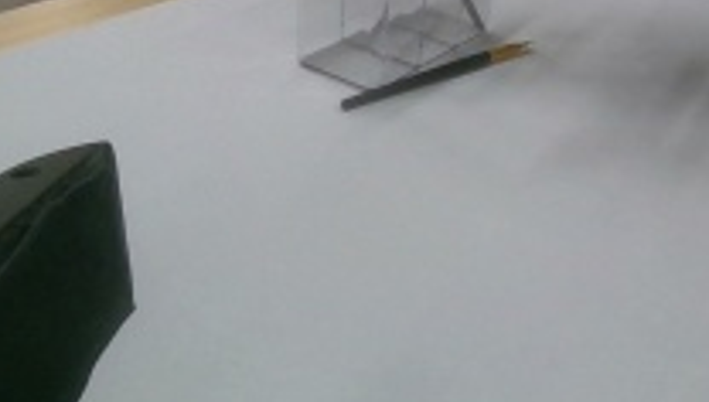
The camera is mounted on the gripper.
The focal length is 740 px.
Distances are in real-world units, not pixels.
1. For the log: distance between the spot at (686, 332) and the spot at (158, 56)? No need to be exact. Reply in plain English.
Straight-line distance, the spot at (686, 332) to the spot at (158, 56): 0.31 meters.
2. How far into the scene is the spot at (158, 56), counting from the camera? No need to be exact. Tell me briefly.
The spot at (158, 56) is at a depth of 0.43 meters.
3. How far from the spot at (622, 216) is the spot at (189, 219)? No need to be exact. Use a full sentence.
The real-world distance between the spot at (189, 219) and the spot at (622, 216) is approximately 0.18 meters.
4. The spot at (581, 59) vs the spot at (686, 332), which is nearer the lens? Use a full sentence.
Of the spot at (686, 332) and the spot at (581, 59), the one nearer the lens is the spot at (686, 332).
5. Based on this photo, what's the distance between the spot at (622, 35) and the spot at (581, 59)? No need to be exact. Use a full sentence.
The estimated distance from the spot at (581, 59) to the spot at (622, 35) is 0.06 meters.
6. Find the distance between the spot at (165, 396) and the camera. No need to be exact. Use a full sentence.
The distance between the camera and the spot at (165, 396) comes out to 0.24 meters.
